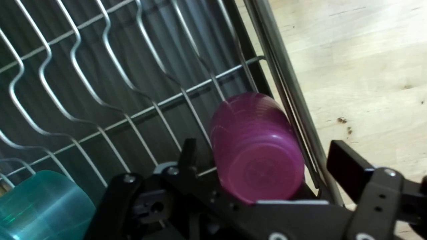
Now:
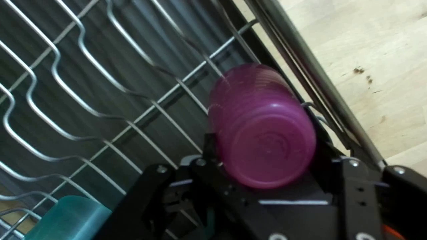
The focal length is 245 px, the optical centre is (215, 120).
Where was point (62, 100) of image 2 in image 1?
[68, 80]
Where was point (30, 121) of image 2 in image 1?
[32, 92]
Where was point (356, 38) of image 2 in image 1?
[345, 91]
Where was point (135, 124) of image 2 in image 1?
[131, 119]
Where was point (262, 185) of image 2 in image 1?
hidden
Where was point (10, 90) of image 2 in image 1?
[22, 58]
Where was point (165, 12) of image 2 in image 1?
[186, 27]
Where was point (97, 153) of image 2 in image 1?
[87, 136]
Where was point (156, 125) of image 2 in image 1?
[150, 124]
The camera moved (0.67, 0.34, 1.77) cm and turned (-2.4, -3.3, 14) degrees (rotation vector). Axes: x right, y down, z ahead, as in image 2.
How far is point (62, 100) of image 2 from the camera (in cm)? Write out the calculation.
Same point in image 1: (68, 80)
Lens distortion: small
With the camera's turn undone = (68, 80) rotated by (2.4, 3.3, -14) degrees = (80, 105)
Parallax in x = 80 − 62 = 18 px
Pixels from centre = 80 − 215 = -135 px
Depth = (focal length × move right − pixels from centre × move ahead) ÷ parallax = (245 × 0.67 − (-135) × 1.77) ÷ 18 = (164.15 − (-238.95)) ÷ 18 = 403.1 ÷ 18 = 22.4 cm
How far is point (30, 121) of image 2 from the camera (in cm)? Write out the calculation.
Same point in image 1: (32, 92)
Lens distortion: small
With the camera's turn undone = (32, 92) rotated by (2.4, 3.3, -14) degrees = (50, 125)
Parallax in x = 50 − 30 = 20 px
Pixels from centre = 50 − 215 = -165 px
Depth = (focal length × move right − pixels from centre × move ahead) ÷ parallax = (245 × 0.67 − (-165) × 1.77) ÷ 20 = (164.15 − (-292.05)) ÷ 20 = 456.2 ÷ 20 = 22.8 cm
